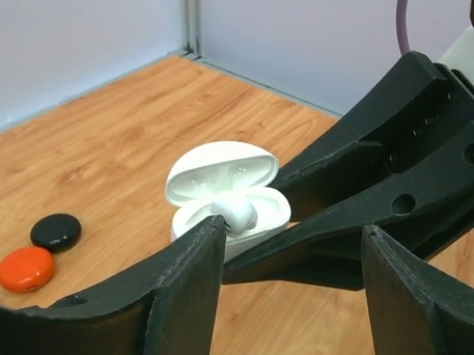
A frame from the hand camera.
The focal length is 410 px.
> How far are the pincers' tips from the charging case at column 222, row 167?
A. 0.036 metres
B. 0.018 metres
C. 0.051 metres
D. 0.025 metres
A. 0.036 metres
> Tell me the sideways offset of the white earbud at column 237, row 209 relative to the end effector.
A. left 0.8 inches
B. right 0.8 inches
A. left 0.8 inches
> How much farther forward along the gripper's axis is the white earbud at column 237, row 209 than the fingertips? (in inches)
0.3 inches.
